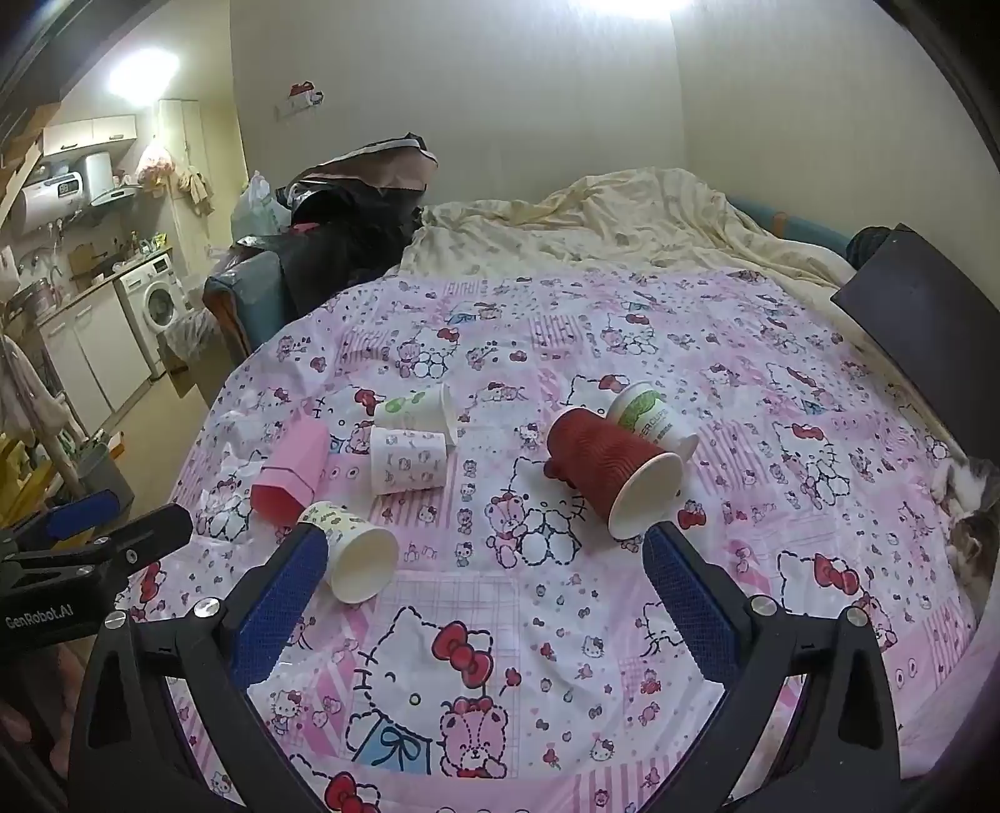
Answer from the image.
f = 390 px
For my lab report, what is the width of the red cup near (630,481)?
7.1 centimetres.
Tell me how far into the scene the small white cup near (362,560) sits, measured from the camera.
28.0 centimetres.
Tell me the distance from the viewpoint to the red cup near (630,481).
27.6 centimetres.
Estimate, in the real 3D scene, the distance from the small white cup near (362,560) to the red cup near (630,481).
21.8 centimetres.
